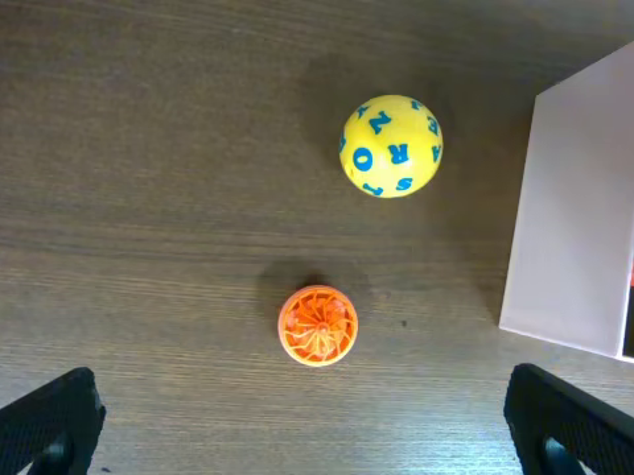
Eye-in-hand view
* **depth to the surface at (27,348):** 26.9 centimeters.
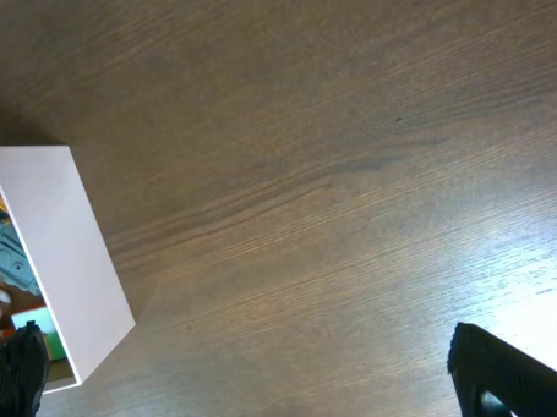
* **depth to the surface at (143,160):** 35.5 centimeters.
